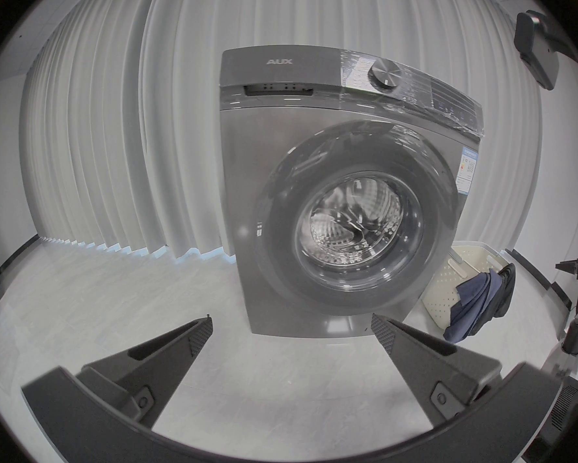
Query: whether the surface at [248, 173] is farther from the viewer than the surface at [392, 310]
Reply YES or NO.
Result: NO.
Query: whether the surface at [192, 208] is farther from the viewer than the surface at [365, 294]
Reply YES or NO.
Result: YES.
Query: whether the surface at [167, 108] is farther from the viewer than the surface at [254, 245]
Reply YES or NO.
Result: YES.
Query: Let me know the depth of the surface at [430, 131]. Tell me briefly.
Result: Close to 24.7 cm.
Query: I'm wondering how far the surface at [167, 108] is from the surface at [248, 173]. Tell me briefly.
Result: Approximately 85.8 cm.
